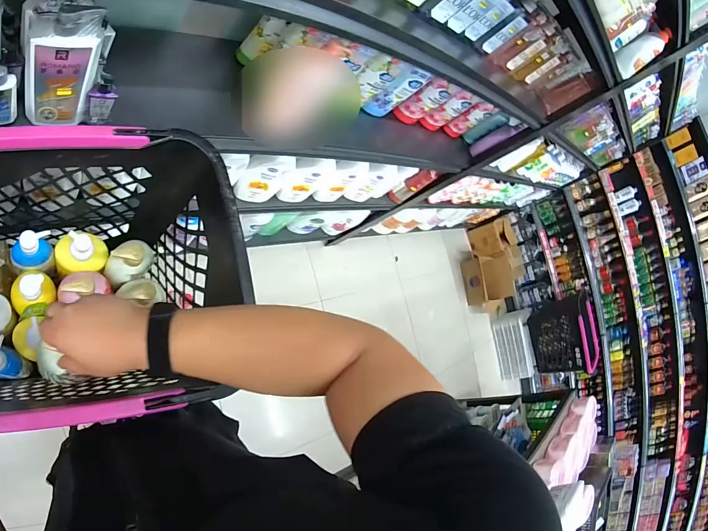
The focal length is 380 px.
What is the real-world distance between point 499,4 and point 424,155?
63.7cm

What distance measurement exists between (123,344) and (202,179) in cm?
30.9

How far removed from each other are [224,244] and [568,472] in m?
1.488

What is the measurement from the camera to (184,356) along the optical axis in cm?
29.8

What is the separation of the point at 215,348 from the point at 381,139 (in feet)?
2.915

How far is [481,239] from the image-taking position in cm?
256.8

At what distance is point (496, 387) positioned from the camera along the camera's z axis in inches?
105.15

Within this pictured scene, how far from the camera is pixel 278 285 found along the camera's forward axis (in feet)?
5.291

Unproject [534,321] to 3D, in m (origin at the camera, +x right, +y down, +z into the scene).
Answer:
(1.325, 0.390, 2.525)

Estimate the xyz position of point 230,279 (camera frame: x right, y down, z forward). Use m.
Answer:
(-0.167, 0.020, 0.497)

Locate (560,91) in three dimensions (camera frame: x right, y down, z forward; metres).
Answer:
(0.730, -0.555, 1.045)

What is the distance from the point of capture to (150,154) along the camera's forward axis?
482mm

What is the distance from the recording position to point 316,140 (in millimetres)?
920

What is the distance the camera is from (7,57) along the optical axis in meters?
0.306

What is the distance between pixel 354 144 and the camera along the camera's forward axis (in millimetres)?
998

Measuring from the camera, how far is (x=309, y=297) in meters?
1.683
